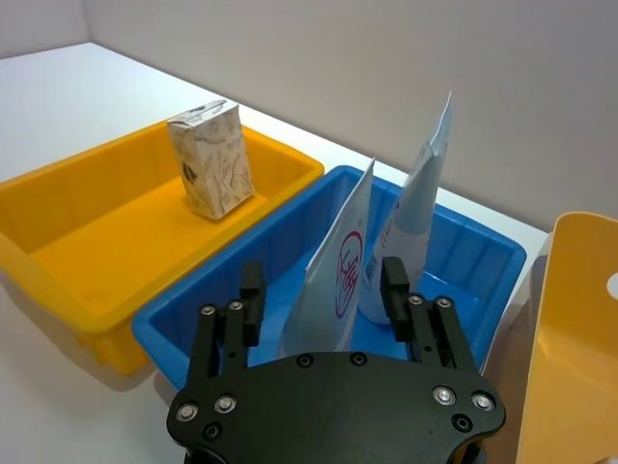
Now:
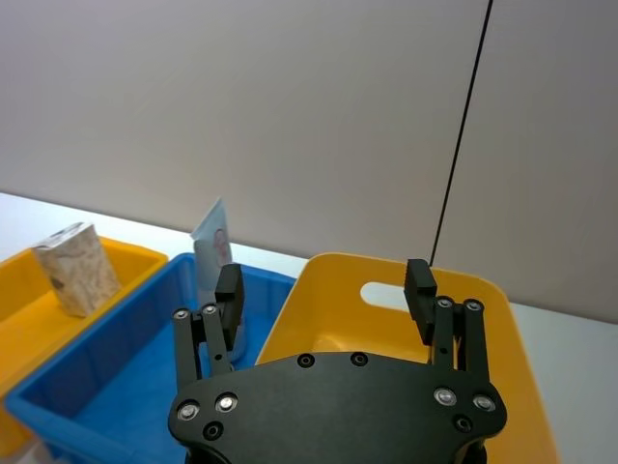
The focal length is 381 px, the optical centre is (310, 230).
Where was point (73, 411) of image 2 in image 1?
hidden
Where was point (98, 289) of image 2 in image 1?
[231, 189]
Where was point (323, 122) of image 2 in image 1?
out of view
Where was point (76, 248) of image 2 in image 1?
[216, 133]
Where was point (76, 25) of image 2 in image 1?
out of view
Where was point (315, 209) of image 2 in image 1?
[534, 140]
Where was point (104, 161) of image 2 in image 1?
[248, 31]
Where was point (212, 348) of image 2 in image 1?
on the gripper
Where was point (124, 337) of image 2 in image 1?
[264, 262]
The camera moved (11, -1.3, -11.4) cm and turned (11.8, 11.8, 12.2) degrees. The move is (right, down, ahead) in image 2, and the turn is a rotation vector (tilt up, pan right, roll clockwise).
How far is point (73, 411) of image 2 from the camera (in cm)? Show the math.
Match in image 1: hidden, so can't triangulate
Estimated depth: about 34.4 cm
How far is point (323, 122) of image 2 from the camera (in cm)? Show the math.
Match in image 1: out of view, so can't triangulate
Estimated depth: about 44.5 cm
